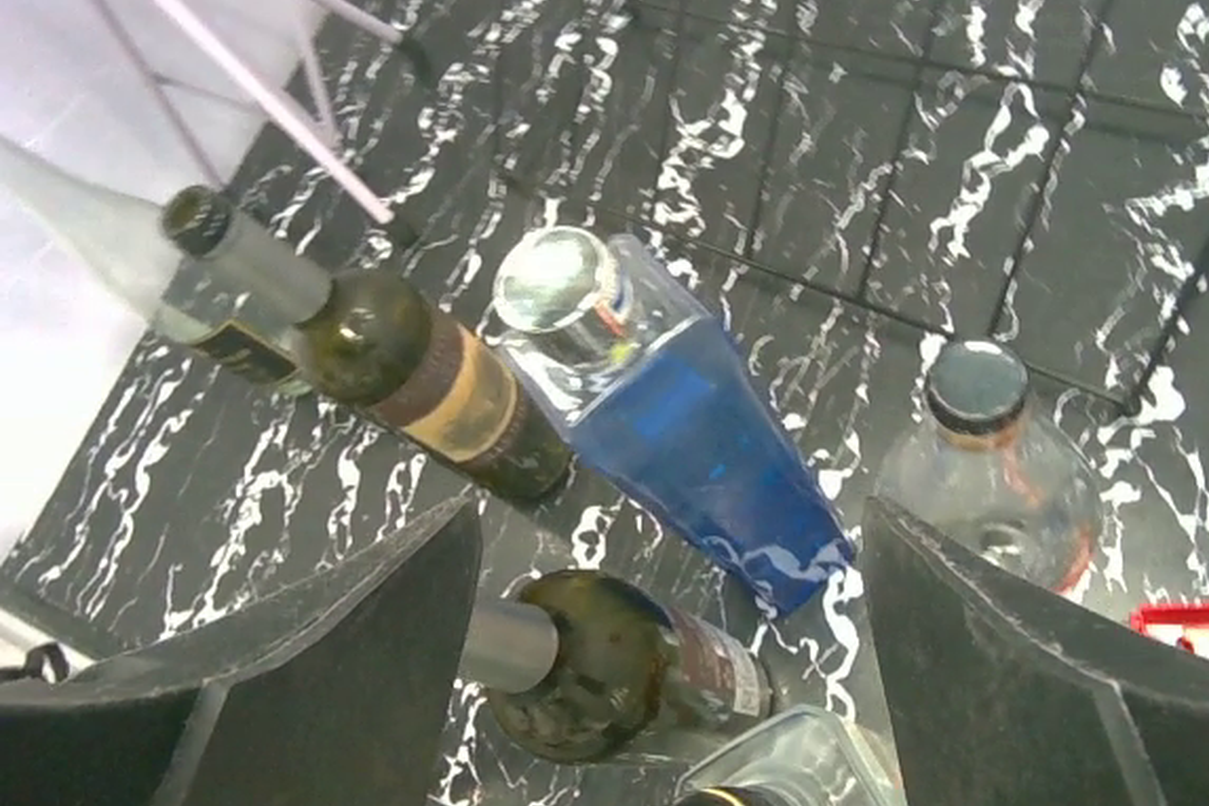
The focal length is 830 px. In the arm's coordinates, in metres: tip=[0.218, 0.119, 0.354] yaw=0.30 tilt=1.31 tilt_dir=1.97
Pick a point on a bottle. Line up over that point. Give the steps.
Bottle: pixel (640, 378)
Spot straight below the gripper: (894, 700)
Error right in the picture ≈ -0.034 m
Error up in the picture ≈ 0.068 m
Picture right, in the arm's axes = (cos(yaw), sin(yaw)) = (cos(0.30), sin(0.30)) = (0.955, 0.296)
Picture up, in the arm's axes = (-sin(yaw), cos(yaw)) = (-0.296, 0.955)
Move = error right × picture right + error up × picture up = -0.034 × (0.955, 0.296) + 0.068 × (-0.296, 0.955) = (-0.053, 0.055) m
New position = tip + move = (0.218, 0.119) + (-0.053, 0.055) = (0.165, 0.174) m
Distance to move = √((-0.053)² + 0.055²) = 0.076 m
Lined up before the move (within 0.02 m)? 0.076 ≥ 0.02, so no
